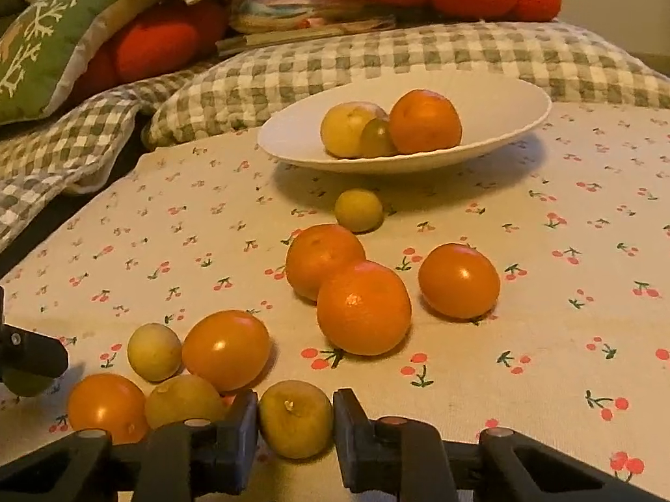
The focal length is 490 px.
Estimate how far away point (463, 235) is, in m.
0.248
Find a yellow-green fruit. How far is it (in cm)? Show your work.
Pixel: (357, 209)
Endpoints: (334, 211), (383, 211)
Span in pixels = 383 - 334 = 49 px
True span ≈ 2.8 cm
Depth = focal length * true span / span in pixels = 490 * 2.8 / 49 = 28.0 cm
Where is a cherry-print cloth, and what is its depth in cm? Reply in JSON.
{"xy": [650, 339], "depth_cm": 16.0}
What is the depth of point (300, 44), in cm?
52.5
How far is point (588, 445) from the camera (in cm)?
13.2
